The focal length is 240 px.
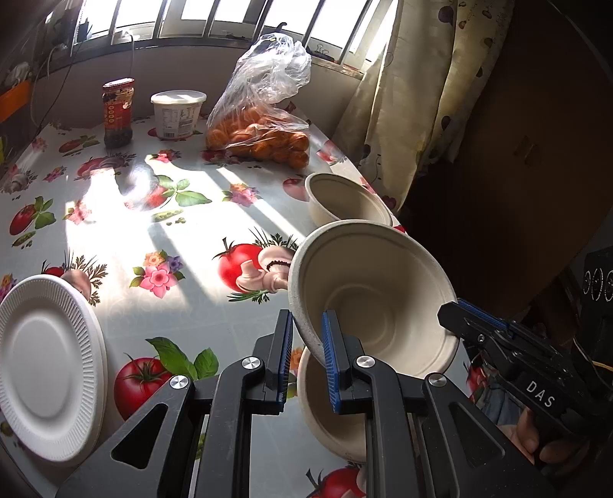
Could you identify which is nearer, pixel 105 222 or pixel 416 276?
pixel 416 276

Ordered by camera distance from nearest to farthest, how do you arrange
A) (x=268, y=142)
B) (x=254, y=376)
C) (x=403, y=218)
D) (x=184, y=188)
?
(x=254, y=376) < (x=184, y=188) < (x=268, y=142) < (x=403, y=218)

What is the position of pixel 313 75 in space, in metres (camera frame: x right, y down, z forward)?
(0.027, -0.553, 0.561)

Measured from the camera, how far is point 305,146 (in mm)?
406

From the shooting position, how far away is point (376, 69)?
0.518m

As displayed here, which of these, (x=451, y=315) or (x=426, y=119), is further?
(x=426, y=119)

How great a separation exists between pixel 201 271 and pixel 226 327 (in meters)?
0.067

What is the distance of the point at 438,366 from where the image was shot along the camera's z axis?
125 millimetres

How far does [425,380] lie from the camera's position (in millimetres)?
66

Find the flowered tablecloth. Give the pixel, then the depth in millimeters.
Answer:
(184,238), 245 millimeters

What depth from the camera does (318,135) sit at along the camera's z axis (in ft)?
1.631

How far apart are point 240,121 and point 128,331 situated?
1.249 feet

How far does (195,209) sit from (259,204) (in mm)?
91

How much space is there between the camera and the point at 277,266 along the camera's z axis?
0.263m

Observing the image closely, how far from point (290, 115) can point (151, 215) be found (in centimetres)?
33.0

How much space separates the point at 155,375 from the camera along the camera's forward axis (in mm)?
147

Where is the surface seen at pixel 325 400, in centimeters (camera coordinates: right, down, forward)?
(1.5, 10.5, 14.9)

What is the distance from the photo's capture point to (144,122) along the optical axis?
404 millimetres
